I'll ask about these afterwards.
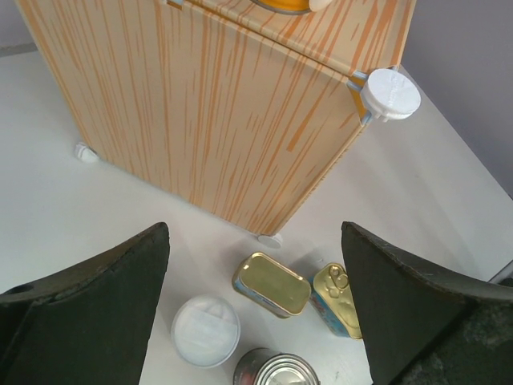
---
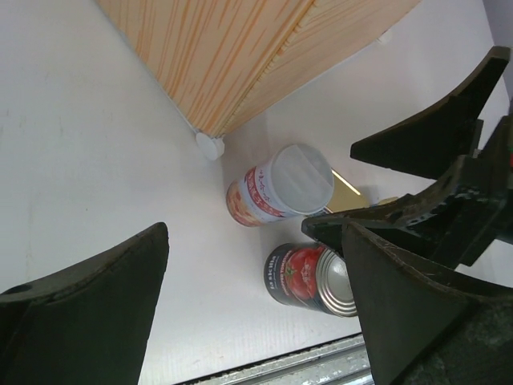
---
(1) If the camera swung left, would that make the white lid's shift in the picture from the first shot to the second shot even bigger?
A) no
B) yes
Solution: B)
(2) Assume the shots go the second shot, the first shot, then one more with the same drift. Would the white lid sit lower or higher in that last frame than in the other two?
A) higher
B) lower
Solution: B)
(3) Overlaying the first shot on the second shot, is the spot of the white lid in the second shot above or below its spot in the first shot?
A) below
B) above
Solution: B)
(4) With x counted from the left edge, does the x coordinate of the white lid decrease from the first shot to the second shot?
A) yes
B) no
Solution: B)
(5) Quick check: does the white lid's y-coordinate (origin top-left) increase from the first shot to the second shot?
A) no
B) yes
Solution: A)
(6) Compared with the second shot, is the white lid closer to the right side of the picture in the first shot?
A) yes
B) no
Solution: B)
